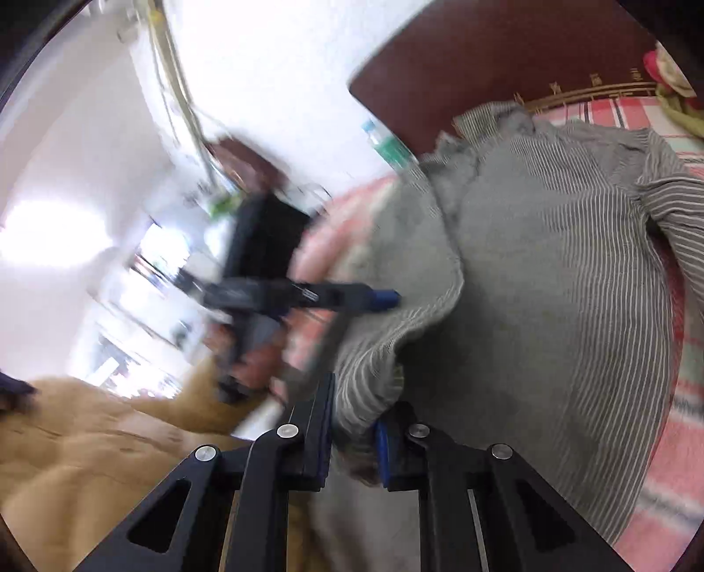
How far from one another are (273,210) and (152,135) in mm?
2322

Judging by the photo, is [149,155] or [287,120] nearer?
[287,120]

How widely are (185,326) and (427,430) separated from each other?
2.807 m

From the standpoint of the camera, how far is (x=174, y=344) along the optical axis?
230.8 centimetres

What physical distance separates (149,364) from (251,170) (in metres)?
2.391

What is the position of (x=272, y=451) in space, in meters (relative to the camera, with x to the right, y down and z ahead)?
(-0.023, 0.043, 0.068)

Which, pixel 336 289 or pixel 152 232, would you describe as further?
pixel 152 232

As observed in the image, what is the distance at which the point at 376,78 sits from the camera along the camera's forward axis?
1.353ft

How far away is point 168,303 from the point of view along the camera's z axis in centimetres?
224.5

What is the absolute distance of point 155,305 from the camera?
219.1 cm

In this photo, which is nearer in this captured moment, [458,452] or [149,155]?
[458,452]

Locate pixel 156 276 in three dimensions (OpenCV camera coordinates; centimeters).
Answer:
(-190.8, -27.2, 216.2)

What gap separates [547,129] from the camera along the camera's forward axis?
22.3cm

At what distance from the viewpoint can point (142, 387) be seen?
222.8cm

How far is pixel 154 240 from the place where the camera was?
2.100 meters

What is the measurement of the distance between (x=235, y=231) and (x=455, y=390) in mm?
207

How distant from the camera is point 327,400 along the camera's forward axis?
0.319 feet
